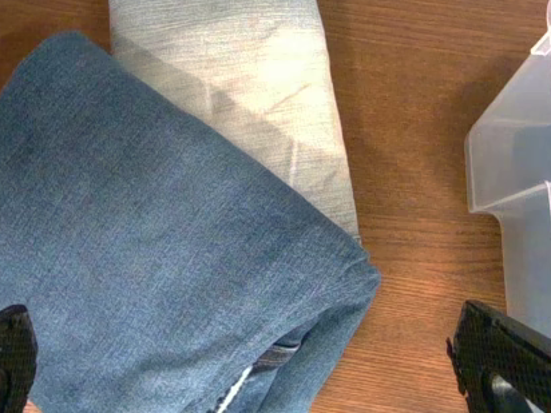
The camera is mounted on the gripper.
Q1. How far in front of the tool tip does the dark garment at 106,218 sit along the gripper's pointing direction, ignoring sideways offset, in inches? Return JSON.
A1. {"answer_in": 4.9}

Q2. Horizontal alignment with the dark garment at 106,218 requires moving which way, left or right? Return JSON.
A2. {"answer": "left"}

